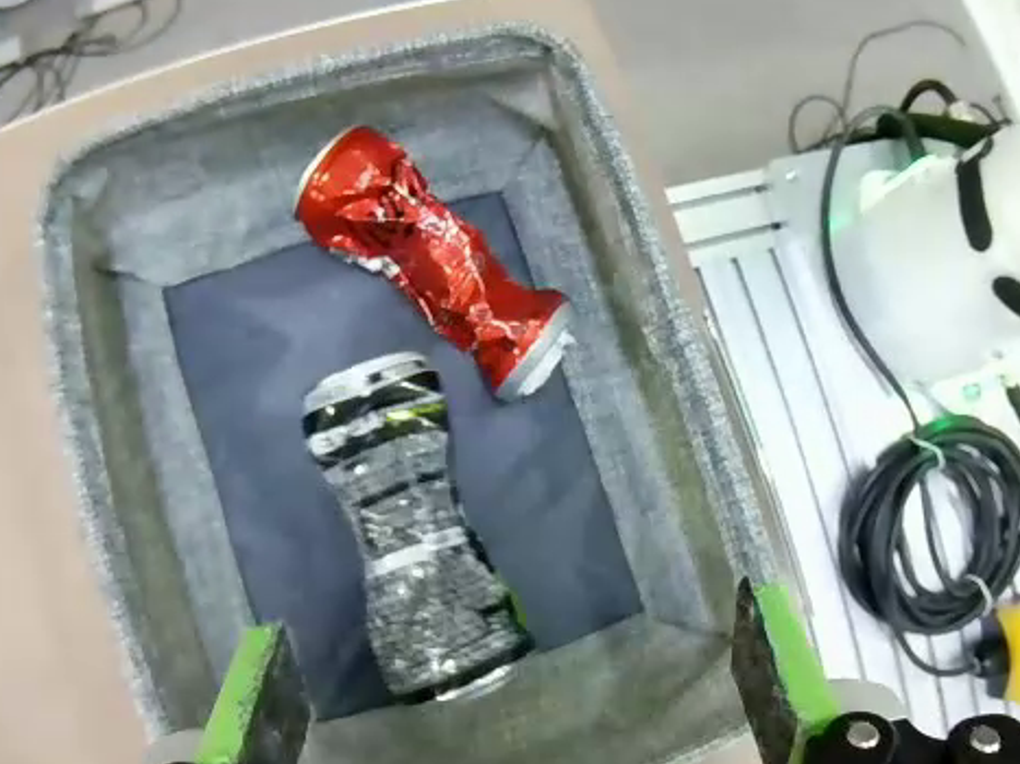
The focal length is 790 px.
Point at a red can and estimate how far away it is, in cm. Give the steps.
Location: (429, 256)
Endpoints: (314, 159), (558, 359)
Apparent size = √((558 - 314)² + (359 - 159)²) = 315 px
True size ≈ 12.7 cm
Depth = focal length × true size / apparent size = 790 × 12.7 / 315 = 31.9 cm
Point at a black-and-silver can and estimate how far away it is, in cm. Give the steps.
Location: (409, 524)
Endpoints: (355, 366), (464, 684)
Apparent size = √((464 - 355)² + (684 - 366)²) = 336 px
True size ≈ 12.3 cm
Depth = focal length × true size / apparent size = 790 × 12.3 / 336 = 28.9 cm
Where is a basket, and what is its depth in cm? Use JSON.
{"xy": [86, 448], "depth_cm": 25.3}
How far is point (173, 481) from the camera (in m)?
0.320
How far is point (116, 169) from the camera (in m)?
0.285
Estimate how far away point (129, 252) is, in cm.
32.1
